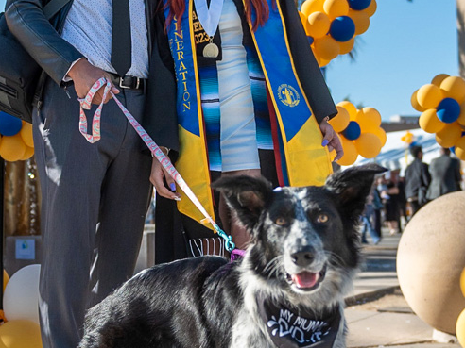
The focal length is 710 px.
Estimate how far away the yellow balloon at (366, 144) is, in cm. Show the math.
Edges: (354, 143), (382, 143)
Real size ≈ 19.8 cm
Size in pixels = 382 - 354 = 28 px
Depth = focal length · real size / size in pixels = 710 · 19.8 / 28 = 502.1 cm
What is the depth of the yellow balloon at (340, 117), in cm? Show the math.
Edges: (345, 108), (334, 130)
Real size ≈ 16.5 cm
Size in pixels = √((345 - 334)² + (130 - 108)²) = 25 px
Depth = focal length · real size / size in pixels = 710 · 16.5 / 25 = 468.6 cm
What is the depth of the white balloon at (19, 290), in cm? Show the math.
Edges: (34, 264), (32, 322)
Real size ≈ 33.8 cm
Size in pixels = √((34 - 32)² + (322 - 264)²) = 58 px
Depth = focal length · real size / size in pixels = 710 · 33.8 / 58 = 413.8 cm
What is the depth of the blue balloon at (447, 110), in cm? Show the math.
Edges: (448, 97), (448, 123)
Real size ≈ 19.5 cm
Size in pixels = 123 - 97 = 26 px
Depth = focal length · real size / size in pixels = 710 · 19.5 / 26 = 532.5 cm
